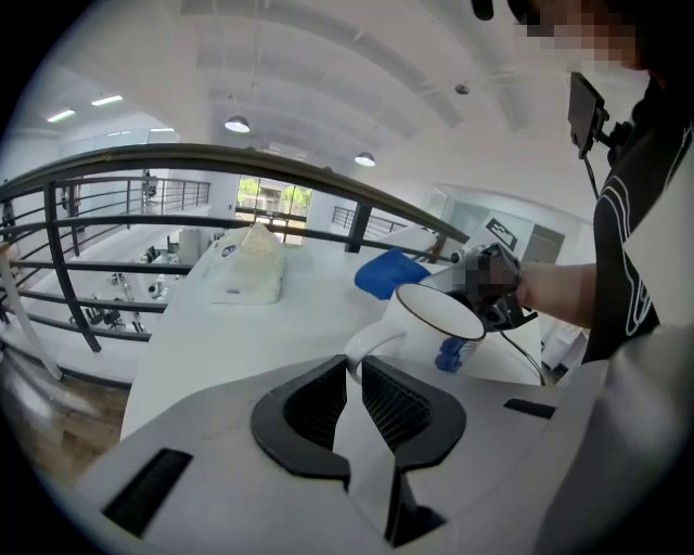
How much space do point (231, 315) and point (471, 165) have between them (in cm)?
431.7

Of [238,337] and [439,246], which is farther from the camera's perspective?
[439,246]

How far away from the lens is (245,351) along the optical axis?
0.136 meters

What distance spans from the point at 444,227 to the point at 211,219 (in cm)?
121.1

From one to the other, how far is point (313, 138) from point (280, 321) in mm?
6372

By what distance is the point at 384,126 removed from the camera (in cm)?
346.0

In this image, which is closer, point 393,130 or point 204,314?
point 204,314

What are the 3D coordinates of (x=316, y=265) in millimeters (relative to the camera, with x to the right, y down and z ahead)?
(-88, -32, 393)

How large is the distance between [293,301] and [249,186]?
6.390 meters

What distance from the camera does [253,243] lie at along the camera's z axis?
0.627ft

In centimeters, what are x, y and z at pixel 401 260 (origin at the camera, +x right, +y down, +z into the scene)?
(6.4, -2.3, 20.7)

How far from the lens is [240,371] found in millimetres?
117

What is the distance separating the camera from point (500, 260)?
0.171 m

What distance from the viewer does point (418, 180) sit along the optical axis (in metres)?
3.667

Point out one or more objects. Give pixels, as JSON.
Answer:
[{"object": "white mug", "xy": [434, 324]}]

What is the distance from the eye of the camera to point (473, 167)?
255.9 cm

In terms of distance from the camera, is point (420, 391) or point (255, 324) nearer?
point (420, 391)

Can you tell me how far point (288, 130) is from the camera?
13.008ft
